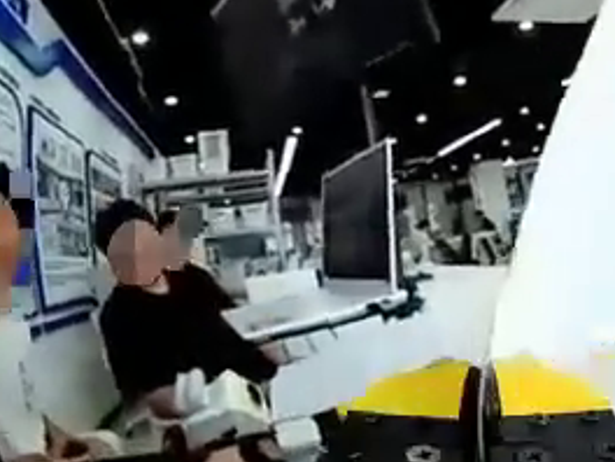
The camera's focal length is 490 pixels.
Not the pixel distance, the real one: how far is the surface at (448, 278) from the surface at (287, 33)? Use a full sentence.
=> The vector from the surface at (448, 278) to the surface at (287, 33) has a length of 1.57 m.
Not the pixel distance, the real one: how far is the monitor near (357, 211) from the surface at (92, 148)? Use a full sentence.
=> The vector from the monitor near (357, 211) to the surface at (92, 148) has a length of 3.19 m.
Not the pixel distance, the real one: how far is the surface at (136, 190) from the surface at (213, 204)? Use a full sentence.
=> The vector from the surface at (136, 190) to the surface at (213, 204) has a length of 0.87 m.
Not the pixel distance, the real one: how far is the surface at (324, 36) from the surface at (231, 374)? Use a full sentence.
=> The vector from the surface at (324, 36) to the surface at (231, 374) has a length of 0.63 m.
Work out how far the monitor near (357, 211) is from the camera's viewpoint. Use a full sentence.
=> Relative to the camera, the monitor near (357, 211) sits at a depth of 0.88 m.
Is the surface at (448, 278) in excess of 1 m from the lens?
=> yes
